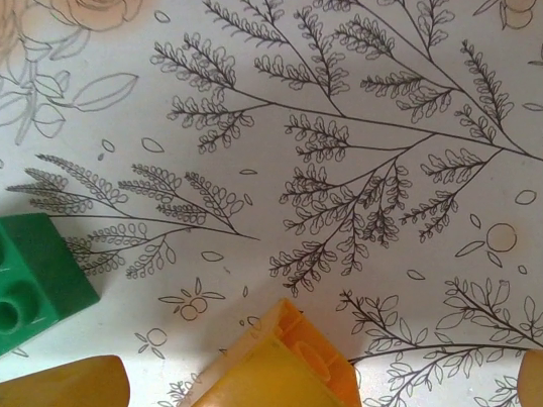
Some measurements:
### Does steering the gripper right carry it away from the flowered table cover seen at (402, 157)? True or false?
False

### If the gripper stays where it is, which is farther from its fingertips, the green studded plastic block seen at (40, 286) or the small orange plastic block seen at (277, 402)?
green studded plastic block

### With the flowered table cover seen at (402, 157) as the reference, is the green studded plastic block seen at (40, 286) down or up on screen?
down

